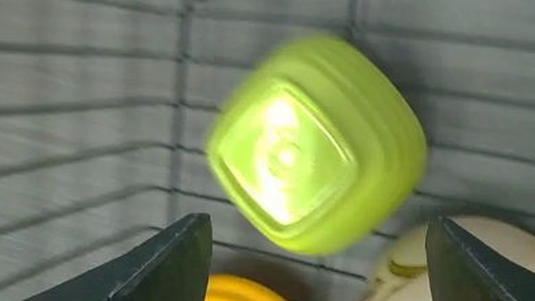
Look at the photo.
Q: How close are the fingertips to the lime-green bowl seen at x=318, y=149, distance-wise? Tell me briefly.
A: Around 9.0 cm, I'd say.
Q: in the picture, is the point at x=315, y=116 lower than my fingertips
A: No.
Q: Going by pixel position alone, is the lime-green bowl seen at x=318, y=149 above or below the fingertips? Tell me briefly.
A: The lime-green bowl seen at x=318, y=149 appears above the fingertips in the picture.
